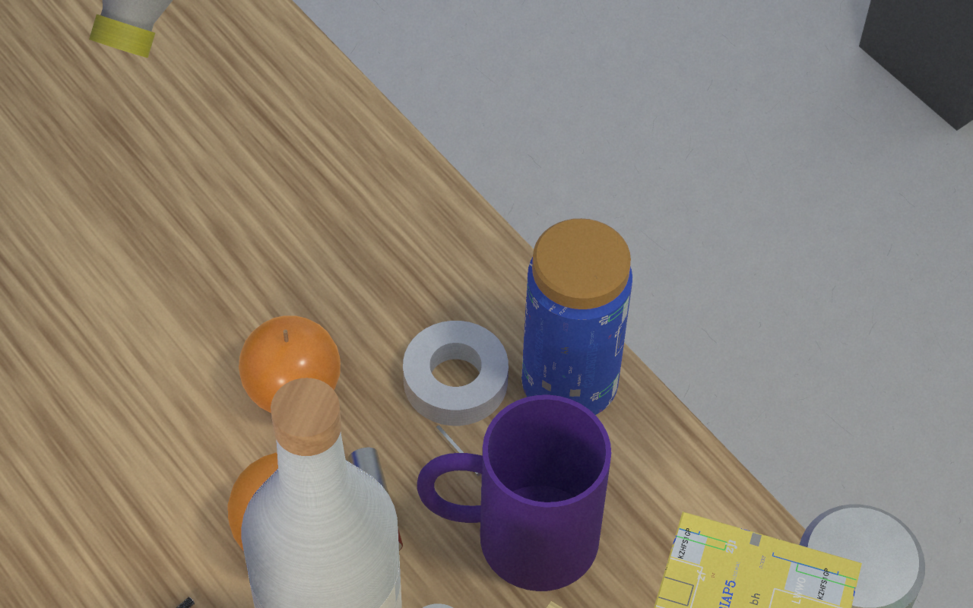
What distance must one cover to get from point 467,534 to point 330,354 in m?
0.14

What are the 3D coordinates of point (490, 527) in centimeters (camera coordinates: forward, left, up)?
(110.6, -0.2, -12.6)

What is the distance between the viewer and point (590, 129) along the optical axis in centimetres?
224.9

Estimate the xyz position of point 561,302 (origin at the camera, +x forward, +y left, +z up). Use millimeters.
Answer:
(1097, -42, 1)

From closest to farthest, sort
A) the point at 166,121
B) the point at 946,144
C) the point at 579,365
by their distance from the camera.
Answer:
the point at 579,365 < the point at 166,121 < the point at 946,144

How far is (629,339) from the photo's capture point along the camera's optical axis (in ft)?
6.86

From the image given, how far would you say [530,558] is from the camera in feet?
3.62

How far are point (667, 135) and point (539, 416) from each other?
3.884ft

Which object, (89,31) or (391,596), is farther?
(89,31)

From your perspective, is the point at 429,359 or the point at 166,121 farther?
the point at 166,121

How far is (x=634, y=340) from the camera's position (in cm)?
208.9

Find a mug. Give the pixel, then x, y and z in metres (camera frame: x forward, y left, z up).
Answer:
(537, 468), at (1.154, -0.030, -0.097)

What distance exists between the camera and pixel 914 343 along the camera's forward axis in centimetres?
209.2

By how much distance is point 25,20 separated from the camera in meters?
1.38

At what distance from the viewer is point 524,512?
1061mm

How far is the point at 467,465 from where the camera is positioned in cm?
108.2

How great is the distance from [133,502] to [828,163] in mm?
1249

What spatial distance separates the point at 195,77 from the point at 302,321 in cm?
25.6
